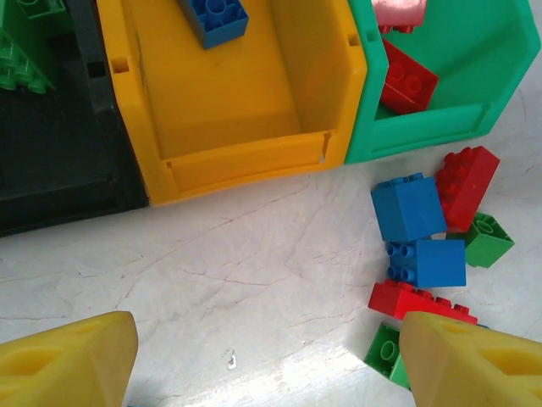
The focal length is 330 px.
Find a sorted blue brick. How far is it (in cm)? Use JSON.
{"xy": [216, 17], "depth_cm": 21.1}
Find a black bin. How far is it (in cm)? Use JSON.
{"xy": [51, 161], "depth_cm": 20.2}
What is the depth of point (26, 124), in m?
0.200
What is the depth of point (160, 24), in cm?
22.3
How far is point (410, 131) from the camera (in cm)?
21.5
